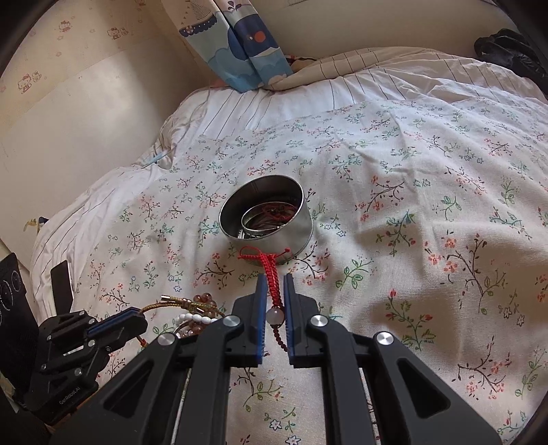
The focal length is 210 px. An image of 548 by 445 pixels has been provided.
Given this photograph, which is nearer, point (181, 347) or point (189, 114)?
point (181, 347)

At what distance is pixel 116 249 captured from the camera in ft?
1.166

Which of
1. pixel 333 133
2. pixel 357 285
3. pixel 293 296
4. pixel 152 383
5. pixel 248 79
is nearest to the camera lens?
pixel 152 383

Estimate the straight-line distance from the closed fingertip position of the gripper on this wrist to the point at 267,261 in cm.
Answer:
1.8

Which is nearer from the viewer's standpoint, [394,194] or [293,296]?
[293,296]

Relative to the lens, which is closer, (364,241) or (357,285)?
(357,285)

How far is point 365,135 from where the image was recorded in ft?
0.974

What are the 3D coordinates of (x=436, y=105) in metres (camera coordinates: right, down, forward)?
(0.326, -0.252, 0.274)

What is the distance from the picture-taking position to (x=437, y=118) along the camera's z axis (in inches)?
9.30

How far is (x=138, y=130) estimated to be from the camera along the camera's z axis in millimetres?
707

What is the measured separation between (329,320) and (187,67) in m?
1.363

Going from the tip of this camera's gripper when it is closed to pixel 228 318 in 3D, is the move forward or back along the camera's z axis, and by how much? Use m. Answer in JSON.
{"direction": "back", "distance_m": 0.050}

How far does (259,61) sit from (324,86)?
0.348m

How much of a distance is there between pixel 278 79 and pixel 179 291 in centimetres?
85.8

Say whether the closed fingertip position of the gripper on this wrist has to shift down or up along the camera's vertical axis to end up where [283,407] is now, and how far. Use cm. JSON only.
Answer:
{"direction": "down", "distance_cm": 9.5}

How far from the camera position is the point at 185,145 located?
0.596 metres

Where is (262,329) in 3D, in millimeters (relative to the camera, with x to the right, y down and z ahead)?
(-5, 39, 76)

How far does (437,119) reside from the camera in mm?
233

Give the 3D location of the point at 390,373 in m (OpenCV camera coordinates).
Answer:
(0.036, 0.045, 0.047)

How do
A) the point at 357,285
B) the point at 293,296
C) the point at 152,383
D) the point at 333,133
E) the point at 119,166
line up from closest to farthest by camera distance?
1. the point at 152,383
2. the point at 293,296
3. the point at 357,285
4. the point at 333,133
5. the point at 119,166

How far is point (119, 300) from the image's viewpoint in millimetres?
259

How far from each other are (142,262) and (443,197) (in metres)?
0.427

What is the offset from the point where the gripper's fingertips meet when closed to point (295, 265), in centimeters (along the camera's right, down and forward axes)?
(2.0, 0.0, 8.2)

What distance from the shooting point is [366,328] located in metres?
0.131

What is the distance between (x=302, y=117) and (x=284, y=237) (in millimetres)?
404

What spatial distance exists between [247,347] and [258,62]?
0.969 meters

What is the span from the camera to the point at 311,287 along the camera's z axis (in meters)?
0.186
